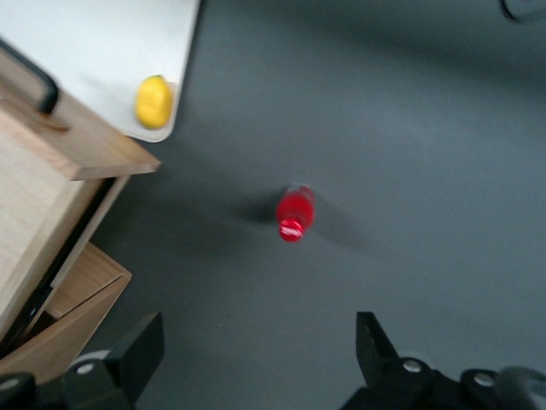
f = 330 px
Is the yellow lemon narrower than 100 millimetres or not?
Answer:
Yep.
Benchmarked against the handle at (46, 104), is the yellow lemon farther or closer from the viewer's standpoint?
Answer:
farther
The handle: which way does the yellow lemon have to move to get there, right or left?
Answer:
left
